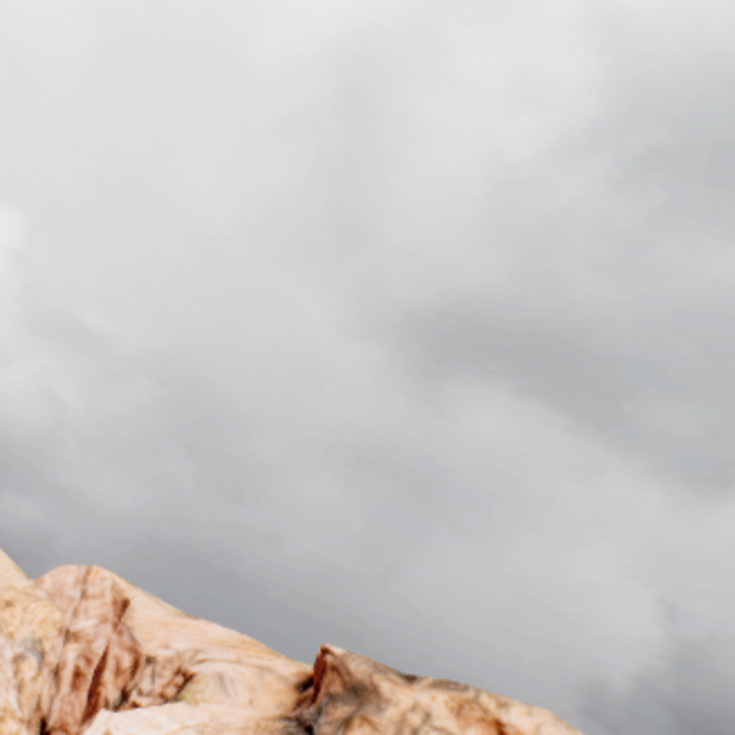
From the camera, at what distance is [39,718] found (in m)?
41.1

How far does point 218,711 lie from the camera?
116 feet

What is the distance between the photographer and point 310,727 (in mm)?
33808

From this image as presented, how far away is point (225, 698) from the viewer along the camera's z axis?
36.7 m

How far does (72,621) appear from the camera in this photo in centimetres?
4593

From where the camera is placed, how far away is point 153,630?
140 ft

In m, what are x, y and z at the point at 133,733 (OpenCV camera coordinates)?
(-11.09, 17.35, 31.01)

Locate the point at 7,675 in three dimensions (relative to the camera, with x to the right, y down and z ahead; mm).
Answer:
(-21951, 18895, 39243)

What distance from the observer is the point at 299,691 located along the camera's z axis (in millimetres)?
38463

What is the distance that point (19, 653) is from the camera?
42.5 metres

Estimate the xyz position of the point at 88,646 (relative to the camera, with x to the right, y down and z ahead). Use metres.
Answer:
(-18.70, 18.75, 43.93)

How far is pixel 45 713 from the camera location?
41.1 m
